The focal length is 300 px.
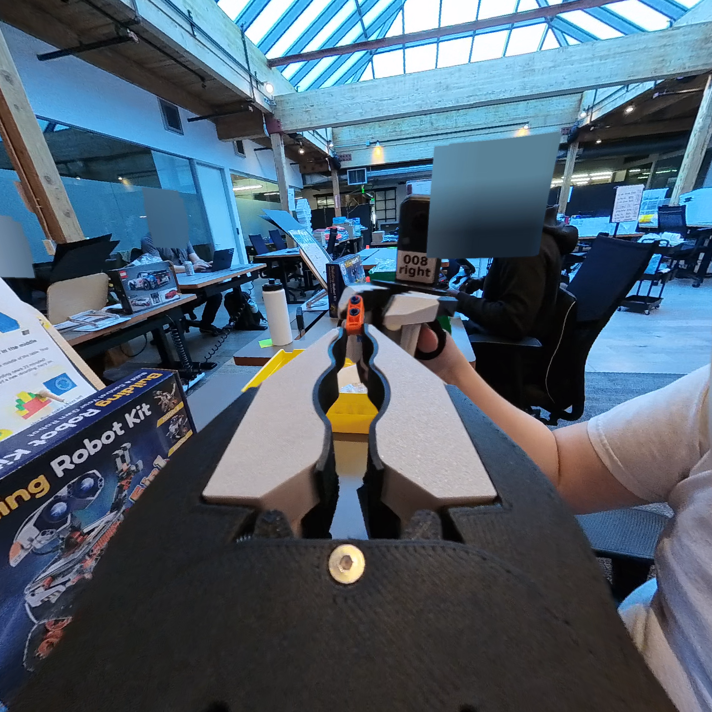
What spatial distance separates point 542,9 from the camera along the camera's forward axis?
4388mm

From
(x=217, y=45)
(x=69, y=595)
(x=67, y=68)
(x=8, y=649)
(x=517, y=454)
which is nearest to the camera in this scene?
(x=517, y=454)

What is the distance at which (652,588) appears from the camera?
0.336 metres

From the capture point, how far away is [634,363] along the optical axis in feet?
7.217

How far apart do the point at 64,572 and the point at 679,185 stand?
7455mm

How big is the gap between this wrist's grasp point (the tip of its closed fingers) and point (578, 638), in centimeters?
12.7

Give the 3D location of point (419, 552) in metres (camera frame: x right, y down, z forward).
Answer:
(0.011, 0.034, 0.052)

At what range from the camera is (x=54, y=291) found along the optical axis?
1.452 m

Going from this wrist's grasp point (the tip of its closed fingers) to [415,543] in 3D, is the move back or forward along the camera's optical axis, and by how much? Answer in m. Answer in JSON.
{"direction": "back", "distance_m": 0.100}

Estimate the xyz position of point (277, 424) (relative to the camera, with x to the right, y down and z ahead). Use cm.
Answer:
(-2.2, 1.9, 8.2)

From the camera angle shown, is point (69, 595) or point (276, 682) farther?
point (69, 595)

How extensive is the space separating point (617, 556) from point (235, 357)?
993 mm

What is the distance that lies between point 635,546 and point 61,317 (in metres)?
2.301

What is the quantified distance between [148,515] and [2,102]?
140.07 inches

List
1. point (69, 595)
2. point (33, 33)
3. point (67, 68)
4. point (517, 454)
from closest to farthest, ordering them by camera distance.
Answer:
point (517, 454)
point (69, 595)
point (33, 33)
point (67, 68)

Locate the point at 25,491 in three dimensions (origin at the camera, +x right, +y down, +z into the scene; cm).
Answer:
(-27.6, 11.3, 24.9)

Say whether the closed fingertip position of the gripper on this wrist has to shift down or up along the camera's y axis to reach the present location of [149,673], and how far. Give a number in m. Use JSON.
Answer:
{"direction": "down", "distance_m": 0.057}

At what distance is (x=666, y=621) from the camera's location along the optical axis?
282 mm

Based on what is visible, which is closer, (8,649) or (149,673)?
(149,673)

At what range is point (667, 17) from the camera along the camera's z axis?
15.069 ft

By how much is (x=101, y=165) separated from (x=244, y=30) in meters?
3.265

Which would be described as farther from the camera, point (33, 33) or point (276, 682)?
point (33, 33)

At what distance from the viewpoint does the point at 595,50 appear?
454.7 cm

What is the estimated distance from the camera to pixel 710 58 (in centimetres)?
421.7

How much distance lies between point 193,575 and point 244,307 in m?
3.698

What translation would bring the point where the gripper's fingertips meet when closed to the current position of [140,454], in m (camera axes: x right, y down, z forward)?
(-0.253, 0.130, 0.198)

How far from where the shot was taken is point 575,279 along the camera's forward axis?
1.202 metres
